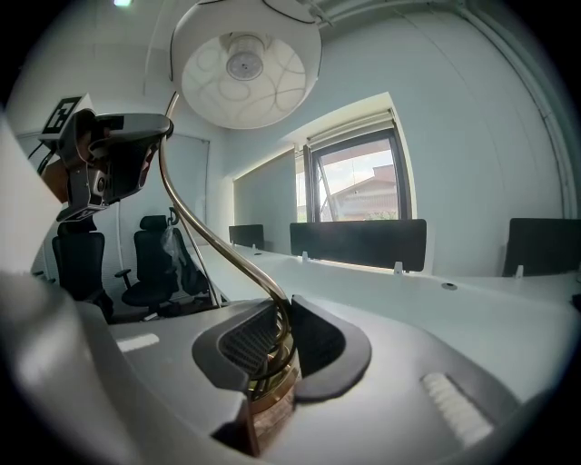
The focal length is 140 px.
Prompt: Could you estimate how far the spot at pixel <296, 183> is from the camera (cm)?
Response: 117.0 cm

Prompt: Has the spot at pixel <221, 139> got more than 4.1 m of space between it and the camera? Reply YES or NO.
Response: NO

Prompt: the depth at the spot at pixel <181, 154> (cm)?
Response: 143.2 cm

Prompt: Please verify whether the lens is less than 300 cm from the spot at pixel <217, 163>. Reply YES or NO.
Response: YES

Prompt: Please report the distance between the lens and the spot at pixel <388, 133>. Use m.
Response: 0.725 m

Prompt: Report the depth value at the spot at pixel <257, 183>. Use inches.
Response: 61.1 in

